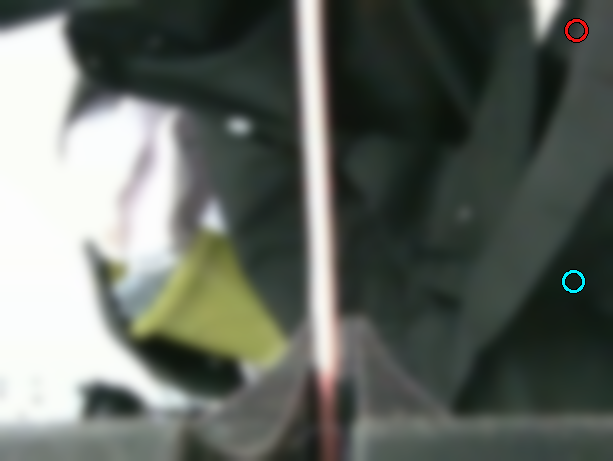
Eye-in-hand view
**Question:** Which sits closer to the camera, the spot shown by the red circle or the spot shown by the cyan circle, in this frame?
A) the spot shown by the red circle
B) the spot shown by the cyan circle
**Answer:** A) the spot shown by the red circle

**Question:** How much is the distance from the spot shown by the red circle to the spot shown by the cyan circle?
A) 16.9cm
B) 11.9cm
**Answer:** B) 11.9cm

